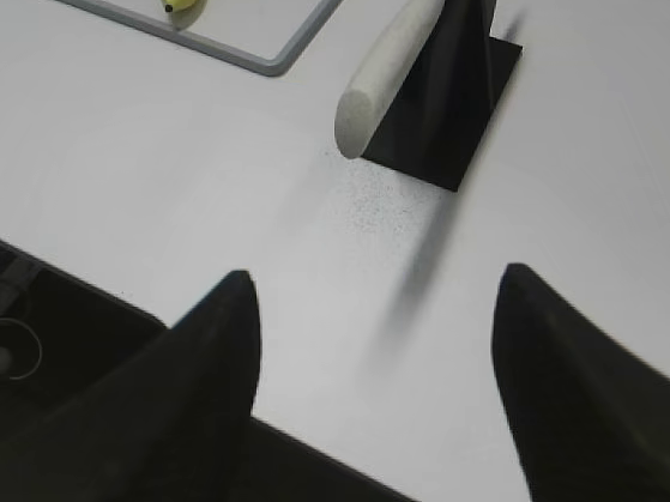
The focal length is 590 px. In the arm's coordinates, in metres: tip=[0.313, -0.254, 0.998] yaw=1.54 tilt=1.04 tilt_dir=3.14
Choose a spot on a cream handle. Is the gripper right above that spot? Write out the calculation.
Cream handle: at (393, 53)
Spot straight below the gripper: (395, 494)
Gap right in the image ≈ 0.007 m
Gap up in the image ≈ 0.163 m
Image right, in the arm's axes = (cos(yaw), sin(yaw)) = (cos(1.54), sin(1.54)) = (0.031, 1.000)
Image up, in the arm's axes = (-sin(yaw), cos(yaw)) = (-1.000, 0.031)
Move = gap right * image right + gap up * image up = 0.007 * (0.031, 1.000) + 0.163 * (-1.000, 0.031) = (-0.163, 0.012) m
New position = tip + move = (0.313, -0.254) + (-0.163, 0.012) = (0.150, -0.242) m
Distance to move = sqrt((-0.163)^2 + 0.012^2) = 0.163 m
Lined up (within 0.02 m)? 0.163 >= 0.02, so no
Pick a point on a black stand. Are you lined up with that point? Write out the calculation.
Black stand: at (462, 96)
Spot straight below the gripper: (395, 494)
Gap right in the image ≈ 0.057 m
Gap up in the image ≈ 0.254 m
Image right, in the arm's axes = (cos(yaw), sin(yaw)) = (cos(1.54), sin(1.54)) = (0.031, 1.000)
Image up, in the arm's axes = (-sin(yaw), cos(yaw)) = (-1.000, 0.031)
Move = gap right * image right + gap up * image up = 0.057 * (0.031, 1.000) + 0.254 * (-1.000, 0.031) = (-0.252, 0.065) m
New position = tip + move = (0.313, -0.254) + (-0.252, 0.065) = (0.061, -0.189) m
Distance to move = sqrt((-0.252)^2 + 0.065^2) = 0.260 m
Lined up (within 0.02 m)? 0.260 >= 0.02, so no
